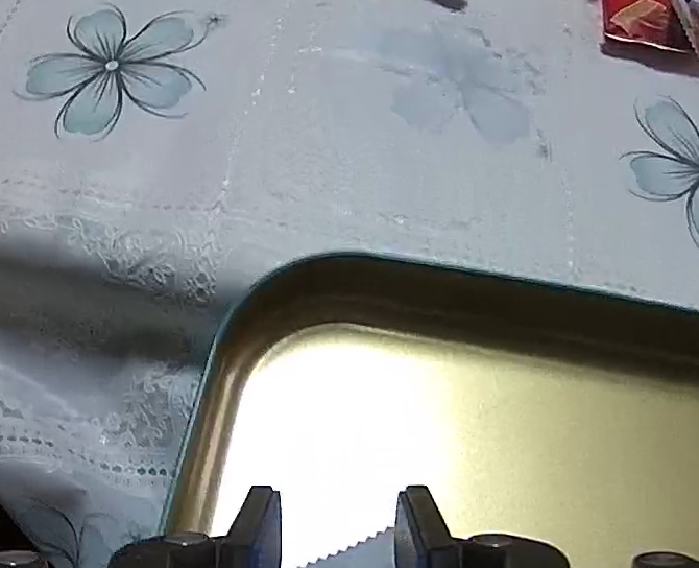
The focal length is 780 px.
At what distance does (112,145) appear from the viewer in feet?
0.940

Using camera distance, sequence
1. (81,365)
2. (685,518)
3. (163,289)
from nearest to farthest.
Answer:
1. (685,518)
2. (163,289)
3. (81,365)

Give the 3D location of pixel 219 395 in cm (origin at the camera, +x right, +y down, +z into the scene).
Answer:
(-3.9, 3.3, 22.8)

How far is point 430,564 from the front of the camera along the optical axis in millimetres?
109

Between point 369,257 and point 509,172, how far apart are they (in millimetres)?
96

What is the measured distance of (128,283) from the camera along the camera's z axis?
0.268 metres

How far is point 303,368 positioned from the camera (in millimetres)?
240

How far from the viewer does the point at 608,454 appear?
0.233 metres

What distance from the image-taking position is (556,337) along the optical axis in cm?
24.4

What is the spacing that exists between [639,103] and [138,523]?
272 millimetres

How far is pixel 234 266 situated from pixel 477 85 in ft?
0.433

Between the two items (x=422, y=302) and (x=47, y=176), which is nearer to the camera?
(x=422, y=302)

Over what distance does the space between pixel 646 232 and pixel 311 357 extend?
0.459 ft

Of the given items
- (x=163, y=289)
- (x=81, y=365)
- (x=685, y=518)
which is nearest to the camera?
(x=685, y=518)

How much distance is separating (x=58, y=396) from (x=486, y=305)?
6.91 inches

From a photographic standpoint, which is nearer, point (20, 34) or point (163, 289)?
point (163, 289)

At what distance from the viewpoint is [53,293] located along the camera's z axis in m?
0.278

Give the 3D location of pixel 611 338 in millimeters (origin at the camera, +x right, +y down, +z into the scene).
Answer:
(84, 17, 241)

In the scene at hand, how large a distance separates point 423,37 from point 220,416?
0.193 m

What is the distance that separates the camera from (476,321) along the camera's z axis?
244 millimetres

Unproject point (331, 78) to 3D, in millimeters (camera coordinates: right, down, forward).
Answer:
(-7, -84, 312)

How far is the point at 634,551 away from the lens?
218mm

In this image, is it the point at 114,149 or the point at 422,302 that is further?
the point at 114,149
